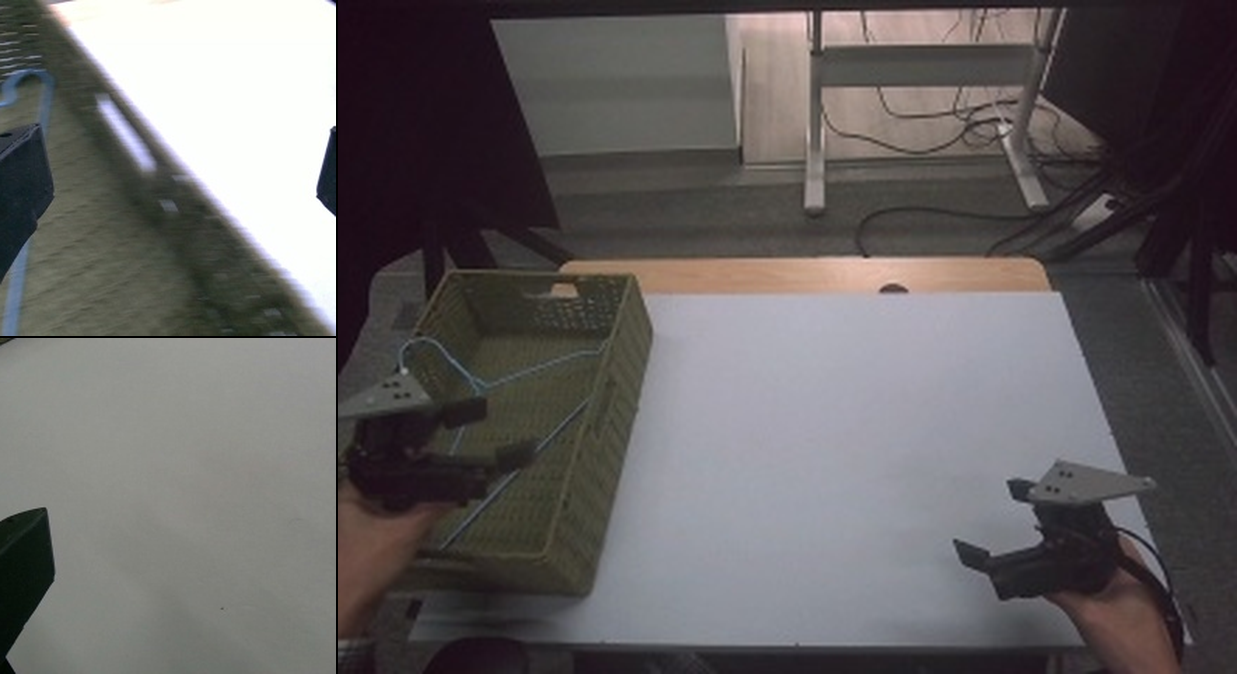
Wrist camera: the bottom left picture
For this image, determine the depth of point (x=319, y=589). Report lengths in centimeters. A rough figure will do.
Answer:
18 cm
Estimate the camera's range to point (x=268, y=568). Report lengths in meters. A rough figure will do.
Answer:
0.19 m
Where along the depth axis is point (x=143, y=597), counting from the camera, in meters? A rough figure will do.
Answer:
0.19 m
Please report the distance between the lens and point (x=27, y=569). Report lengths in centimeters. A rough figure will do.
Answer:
8 cm
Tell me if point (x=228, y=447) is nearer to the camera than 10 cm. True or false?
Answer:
false
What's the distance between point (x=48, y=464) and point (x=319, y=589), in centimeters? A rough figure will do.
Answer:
23 cm
